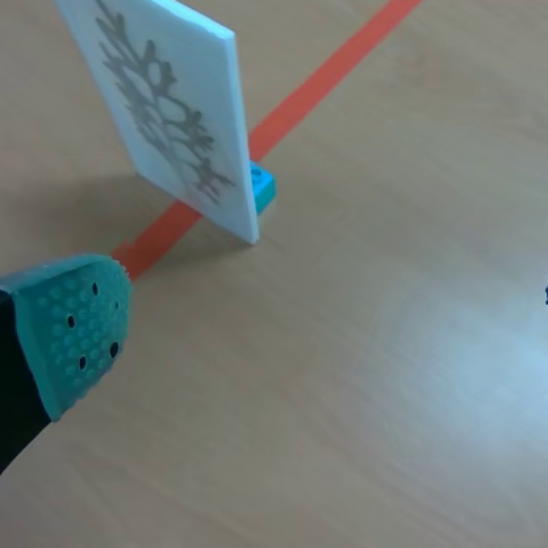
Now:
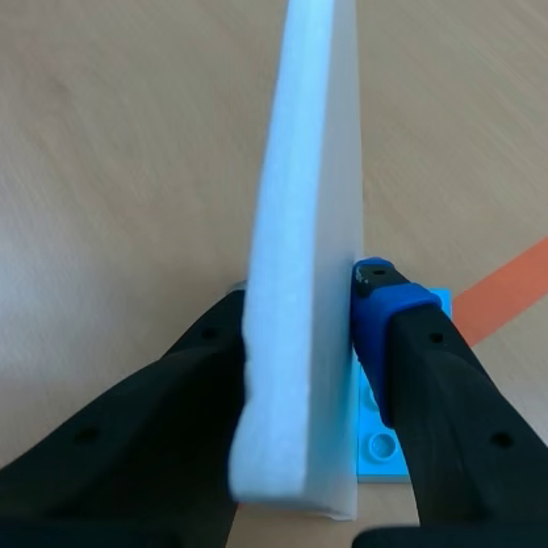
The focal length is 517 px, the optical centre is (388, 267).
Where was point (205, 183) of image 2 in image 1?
[39, 124]
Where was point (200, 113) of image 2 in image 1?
[16, 78]
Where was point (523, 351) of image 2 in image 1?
[278, 168]
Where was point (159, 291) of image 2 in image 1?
[32, 196]
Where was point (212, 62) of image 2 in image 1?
[10, 40]
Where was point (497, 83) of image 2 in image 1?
[231, 13]
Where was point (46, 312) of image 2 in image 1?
out of view
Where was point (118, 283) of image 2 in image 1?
[0, 199]
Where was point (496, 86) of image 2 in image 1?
[230, 15]
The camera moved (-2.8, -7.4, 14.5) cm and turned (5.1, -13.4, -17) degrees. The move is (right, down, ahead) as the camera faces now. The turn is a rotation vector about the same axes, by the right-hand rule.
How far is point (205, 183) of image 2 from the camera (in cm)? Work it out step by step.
Match in image 1: (39, 124)
Lens distortion: too large to triangulate
Estimated depth ≈ 23.9 cm
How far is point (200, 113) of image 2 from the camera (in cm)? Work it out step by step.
Match in image 1: (16, 78)
Lens distortion: too large to triangulate
Estimated depth ≈ 26.1 cm
